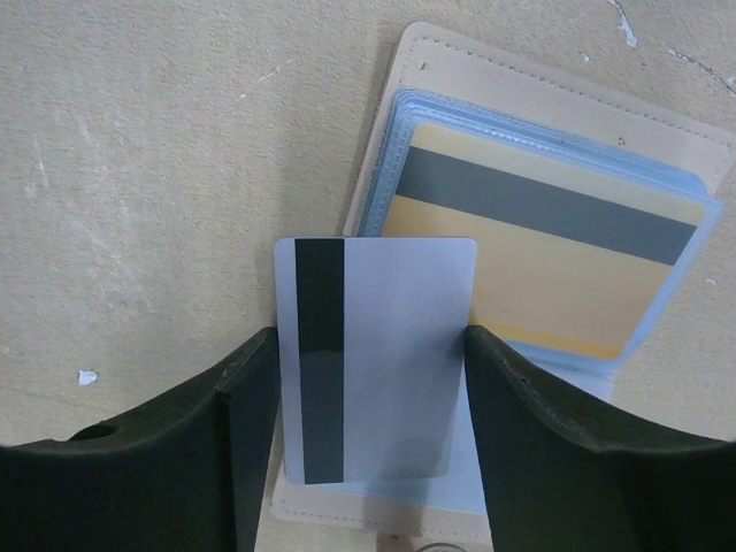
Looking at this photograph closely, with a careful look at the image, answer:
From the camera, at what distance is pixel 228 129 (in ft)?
0.433

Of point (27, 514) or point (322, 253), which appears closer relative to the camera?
point (27, 514)

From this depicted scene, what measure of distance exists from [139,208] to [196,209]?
0.58 inches

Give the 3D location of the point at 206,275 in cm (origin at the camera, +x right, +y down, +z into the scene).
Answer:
(-4.6, 0.0, 14.4)

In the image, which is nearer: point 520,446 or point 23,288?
point 520,446

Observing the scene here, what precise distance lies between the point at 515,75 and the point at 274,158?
6.9cm

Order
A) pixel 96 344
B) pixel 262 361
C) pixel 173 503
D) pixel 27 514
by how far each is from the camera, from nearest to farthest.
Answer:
pixel 27 514
pixel 173 503
pixel 262 361
pixel 96 344

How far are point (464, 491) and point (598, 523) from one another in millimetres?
124

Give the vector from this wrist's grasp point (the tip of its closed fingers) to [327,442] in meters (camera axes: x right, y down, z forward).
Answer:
(-0.014, 0.032, 0.001)

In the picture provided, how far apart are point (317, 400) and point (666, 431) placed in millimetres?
94

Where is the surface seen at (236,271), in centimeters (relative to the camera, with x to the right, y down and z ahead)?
(-3.8, -0.1, 14.5)

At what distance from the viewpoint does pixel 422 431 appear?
0.498ft

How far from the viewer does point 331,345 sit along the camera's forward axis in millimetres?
138

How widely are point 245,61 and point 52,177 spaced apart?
0.194ft

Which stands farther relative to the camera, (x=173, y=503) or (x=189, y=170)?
(x=189, y=170)

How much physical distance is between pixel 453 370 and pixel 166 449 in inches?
3.72

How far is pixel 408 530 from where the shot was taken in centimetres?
18.6

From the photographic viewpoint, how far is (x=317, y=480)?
6.12 inches

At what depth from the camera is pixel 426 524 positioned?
0.186 m

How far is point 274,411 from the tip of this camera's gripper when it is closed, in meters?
0.036

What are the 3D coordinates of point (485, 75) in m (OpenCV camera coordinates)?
(0.031, -0.053, 0.133)

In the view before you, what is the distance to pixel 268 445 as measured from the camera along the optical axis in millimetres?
126

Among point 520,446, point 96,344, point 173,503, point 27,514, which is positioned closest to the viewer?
point 27,514

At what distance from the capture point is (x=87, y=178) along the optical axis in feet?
0.434

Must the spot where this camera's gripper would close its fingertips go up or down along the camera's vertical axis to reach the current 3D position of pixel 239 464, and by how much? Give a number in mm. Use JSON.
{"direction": "down", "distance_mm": 20}

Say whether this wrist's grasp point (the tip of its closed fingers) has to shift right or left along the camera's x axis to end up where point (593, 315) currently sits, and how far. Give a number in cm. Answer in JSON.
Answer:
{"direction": "right", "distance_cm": 6.7}

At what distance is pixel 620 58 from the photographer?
0.448 feet
